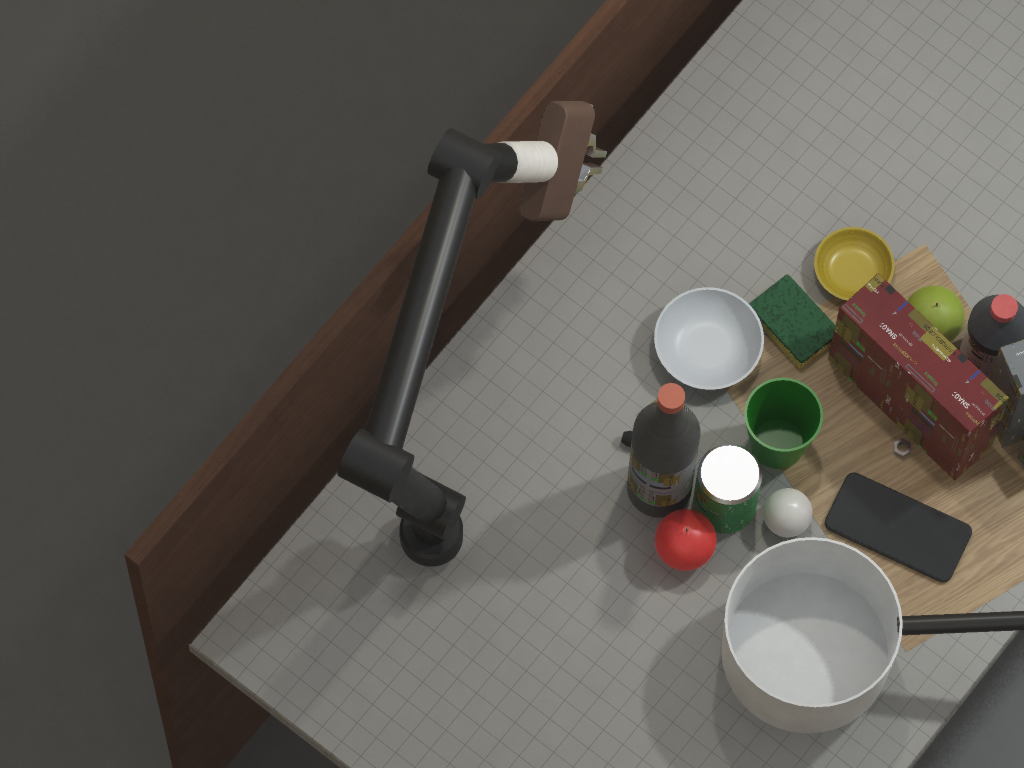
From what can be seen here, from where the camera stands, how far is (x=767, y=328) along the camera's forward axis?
16.597ft

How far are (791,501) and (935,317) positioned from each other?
0.930ft

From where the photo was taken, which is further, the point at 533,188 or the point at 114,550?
the point at 114,550

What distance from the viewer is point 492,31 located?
239.67 inches

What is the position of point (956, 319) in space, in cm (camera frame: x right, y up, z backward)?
(51.9, 7.5, -502.3)

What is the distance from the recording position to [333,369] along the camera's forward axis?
4903 millimetres

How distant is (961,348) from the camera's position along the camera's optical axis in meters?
5.030

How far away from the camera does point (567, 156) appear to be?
186.72 inches

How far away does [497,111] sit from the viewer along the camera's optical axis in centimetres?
604.4

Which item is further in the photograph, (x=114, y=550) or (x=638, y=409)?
(x=114, y=550)

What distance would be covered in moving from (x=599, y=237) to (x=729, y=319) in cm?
18.7

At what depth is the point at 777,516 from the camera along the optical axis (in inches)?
194.52

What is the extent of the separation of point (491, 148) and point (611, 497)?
567 millimetres

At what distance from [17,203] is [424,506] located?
4.771 feet

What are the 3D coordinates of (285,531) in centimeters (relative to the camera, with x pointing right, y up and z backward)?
(-27.3, -17.8, -518.2)

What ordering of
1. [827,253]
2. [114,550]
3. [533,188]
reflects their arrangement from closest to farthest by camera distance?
[533,188] → [827,253] → [114,550]

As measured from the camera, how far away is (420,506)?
4.700 m
